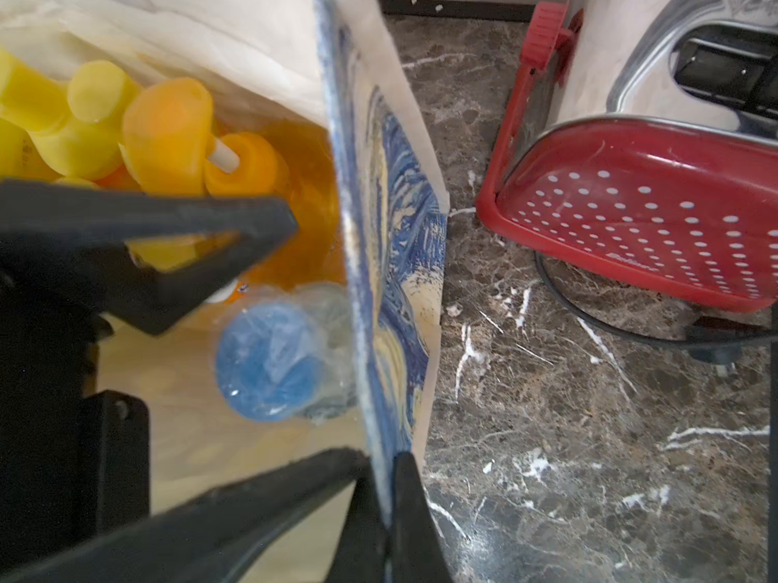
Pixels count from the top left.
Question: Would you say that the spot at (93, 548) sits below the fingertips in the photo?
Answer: yes

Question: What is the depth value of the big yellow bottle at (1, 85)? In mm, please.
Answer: 153

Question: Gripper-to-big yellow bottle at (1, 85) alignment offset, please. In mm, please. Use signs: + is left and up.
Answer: 172, 90

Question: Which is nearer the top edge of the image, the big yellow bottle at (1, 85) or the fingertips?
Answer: the big yellow bottle at (1, 85)

